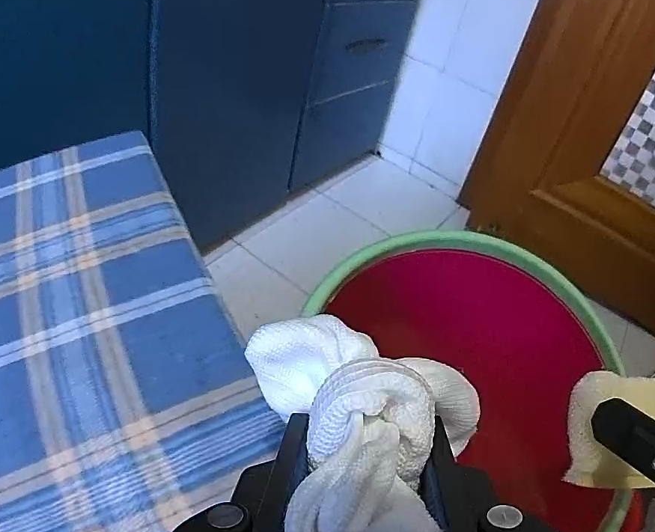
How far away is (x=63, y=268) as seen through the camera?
236mm

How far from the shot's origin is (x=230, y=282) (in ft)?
3.214

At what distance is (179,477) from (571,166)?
3.456ft

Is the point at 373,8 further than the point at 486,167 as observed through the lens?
No

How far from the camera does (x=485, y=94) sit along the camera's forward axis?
1.108 meters

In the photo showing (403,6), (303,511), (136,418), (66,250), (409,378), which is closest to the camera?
(303,511)

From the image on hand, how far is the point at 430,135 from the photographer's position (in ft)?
4.174

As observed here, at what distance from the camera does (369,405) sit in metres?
0.099

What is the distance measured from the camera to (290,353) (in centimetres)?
12.3

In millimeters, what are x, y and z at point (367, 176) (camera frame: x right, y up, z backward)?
(112, 260, -1324)

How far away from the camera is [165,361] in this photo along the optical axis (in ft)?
0.679

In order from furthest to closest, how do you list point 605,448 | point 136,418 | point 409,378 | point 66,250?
1. point 66,250
2. point 136,418
3. point 605,448
4. point 409,378

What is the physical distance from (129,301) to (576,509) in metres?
0.321

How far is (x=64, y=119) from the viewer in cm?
53.1

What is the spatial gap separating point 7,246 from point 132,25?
43.3 cm

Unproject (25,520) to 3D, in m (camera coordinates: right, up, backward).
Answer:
(-0.129, -0.100, -0.140)

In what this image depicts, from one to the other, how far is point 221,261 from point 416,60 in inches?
29.28

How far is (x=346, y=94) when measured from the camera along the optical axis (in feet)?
3.540

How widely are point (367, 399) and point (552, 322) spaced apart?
28.4 centimetres

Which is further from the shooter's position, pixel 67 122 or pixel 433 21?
pixel 433 21

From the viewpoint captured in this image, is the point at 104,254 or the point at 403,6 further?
the point at 403,6

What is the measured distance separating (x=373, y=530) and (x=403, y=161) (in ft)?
4.489

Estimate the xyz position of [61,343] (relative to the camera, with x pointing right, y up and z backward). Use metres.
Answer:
(-0.134, -0.035, -0.201)
